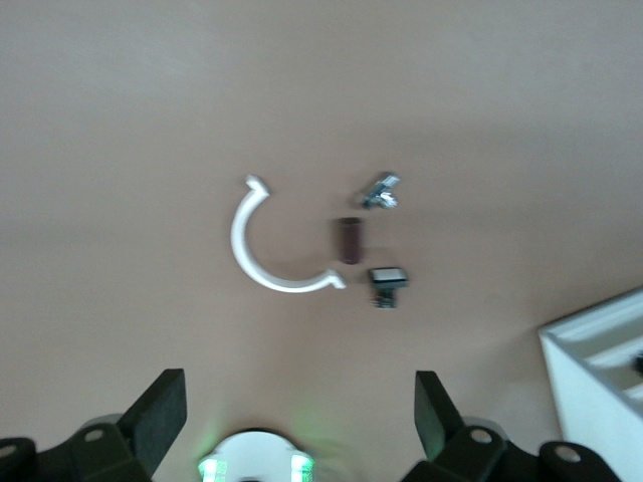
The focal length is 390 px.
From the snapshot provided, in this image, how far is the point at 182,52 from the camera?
45.1 cm

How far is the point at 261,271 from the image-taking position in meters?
0.56

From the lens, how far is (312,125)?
19.47 inches

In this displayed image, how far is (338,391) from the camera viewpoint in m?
0.66

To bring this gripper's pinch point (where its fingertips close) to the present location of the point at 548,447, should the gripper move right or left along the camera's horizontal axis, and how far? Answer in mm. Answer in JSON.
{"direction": "right", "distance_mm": 68}

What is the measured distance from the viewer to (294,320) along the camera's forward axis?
0.60 metres

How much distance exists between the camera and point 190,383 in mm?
626

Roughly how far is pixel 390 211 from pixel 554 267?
28.7cm

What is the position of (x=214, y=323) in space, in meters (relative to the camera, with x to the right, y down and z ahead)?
(-0.167, 0.119, 0.589)

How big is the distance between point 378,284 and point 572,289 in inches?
13.07

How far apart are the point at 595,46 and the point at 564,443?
56.7cm

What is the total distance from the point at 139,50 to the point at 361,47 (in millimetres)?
260

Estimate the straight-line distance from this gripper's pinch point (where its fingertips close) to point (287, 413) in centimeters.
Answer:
55.5

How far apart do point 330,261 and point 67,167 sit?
1.191ft

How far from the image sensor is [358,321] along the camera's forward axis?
611 mm

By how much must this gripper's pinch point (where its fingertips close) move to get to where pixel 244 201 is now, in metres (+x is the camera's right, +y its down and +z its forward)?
(-0.095, -0.120, 0.351)

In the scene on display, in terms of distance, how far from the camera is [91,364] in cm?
59.7

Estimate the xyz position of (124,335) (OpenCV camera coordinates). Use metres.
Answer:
(-0.303, 0.137, 0.584)

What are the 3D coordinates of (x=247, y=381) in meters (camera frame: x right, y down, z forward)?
(-0.126, 0.222, 0.634)

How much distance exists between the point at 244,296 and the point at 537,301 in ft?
1.53

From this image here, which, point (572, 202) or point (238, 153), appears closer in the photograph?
point (238, 153)

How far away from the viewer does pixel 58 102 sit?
459 millimetres

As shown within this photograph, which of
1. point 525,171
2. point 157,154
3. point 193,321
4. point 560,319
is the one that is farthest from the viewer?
point 560,319

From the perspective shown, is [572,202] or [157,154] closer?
[157,154]

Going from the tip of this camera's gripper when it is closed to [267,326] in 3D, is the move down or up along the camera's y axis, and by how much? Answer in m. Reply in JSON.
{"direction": "down", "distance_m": 0.063}

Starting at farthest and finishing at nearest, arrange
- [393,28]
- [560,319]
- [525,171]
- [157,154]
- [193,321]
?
1. [560,319]
2. [193,321]
3. [525,171]
4. [157,154]
5. [393,28]

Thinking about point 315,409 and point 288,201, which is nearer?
point 288,201
